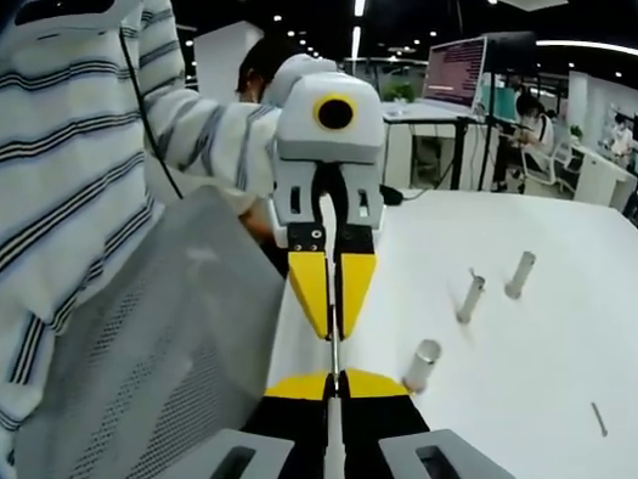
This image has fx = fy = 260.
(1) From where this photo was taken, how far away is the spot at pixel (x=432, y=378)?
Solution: Somewhere near 7.9 in.
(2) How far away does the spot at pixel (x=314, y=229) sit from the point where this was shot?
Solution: 6.0 in or so.
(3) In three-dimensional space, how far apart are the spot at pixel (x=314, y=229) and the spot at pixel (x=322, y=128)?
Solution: Close to 2.7 in.
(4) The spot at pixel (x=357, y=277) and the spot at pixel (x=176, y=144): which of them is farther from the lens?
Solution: That's the spot at pixel (x=176, y=144).
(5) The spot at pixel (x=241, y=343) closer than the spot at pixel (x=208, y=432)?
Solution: no
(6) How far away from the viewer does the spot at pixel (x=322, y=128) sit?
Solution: Close to 6.3 in.
